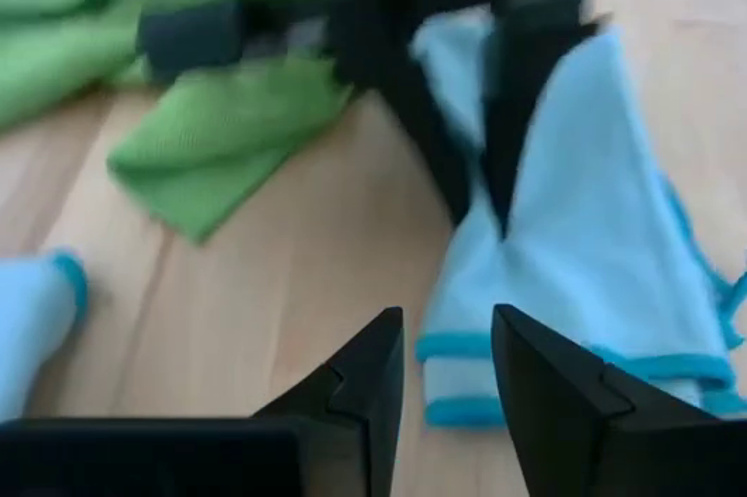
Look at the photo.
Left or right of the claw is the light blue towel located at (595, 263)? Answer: Relative to the end effector, the light blue towel located at (595, 263) falls on the right.
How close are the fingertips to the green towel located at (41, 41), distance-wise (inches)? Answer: The straight-line distance between the gripper tips and the green towel located at (41, 41) is 8.7 inches.
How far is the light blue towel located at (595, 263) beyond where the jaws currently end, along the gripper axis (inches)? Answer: Counting only the direction the gripper points, the light blue towel located at (595, 263) is ahead of the jaw tips by 2.3 inches.
